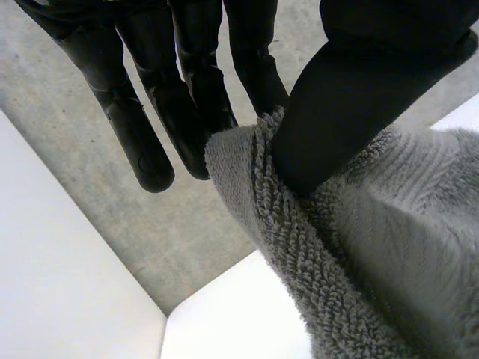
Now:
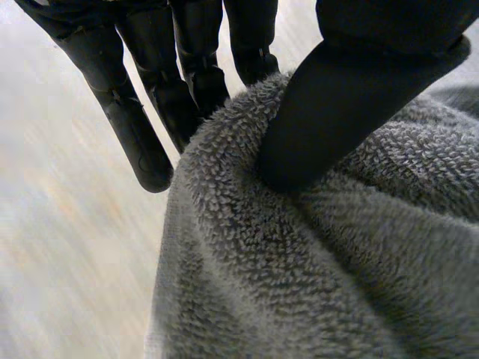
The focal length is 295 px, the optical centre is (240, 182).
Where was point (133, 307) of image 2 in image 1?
[191, 183]
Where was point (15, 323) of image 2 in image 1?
[124, 187]
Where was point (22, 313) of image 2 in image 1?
[127, 182]
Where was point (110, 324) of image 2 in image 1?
[177, 192]
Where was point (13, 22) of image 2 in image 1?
out of view
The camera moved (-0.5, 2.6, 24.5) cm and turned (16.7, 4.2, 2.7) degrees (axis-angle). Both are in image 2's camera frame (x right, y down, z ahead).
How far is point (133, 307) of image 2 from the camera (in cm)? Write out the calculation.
Match in image 1: (191, 183)
Lens distortion: small
Without the rotation = (191, 183) rotated by (-16.7, -4.2, -2.7) degrees = (168, 275)
Disparity in x = 168 - 133 = 35 px
Pixels from centre = 168 - 240 = -72 px
Depth = (focal length · move right - pixels from centre · move ahead) / disparity = (295 · (-0.5) - (-72) · 24.5) / 35 = (-147.5 - (-1764)) / 35 = 1616.5 / 35 = 46.2 cm
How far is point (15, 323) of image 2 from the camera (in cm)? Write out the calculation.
Match in image 1: (124, 187)
Lens distortion: small
Without the rotation = (124, 187) rotated by (-16.7, -4.2, -2.7) degrees = (94, 284)
Disparity in x = 94 - 15 = 79 px
Pixels from centre = 94 - 240 = -146 px
Depth = (focal length · move right - pixels from centre · move ahead) / disparity = (295 · (-0.5) - (-146) · 24.5) / 79 = (-147.5 - (-3577)) / 79 = 3429.5 / 79 = 43.4 cm
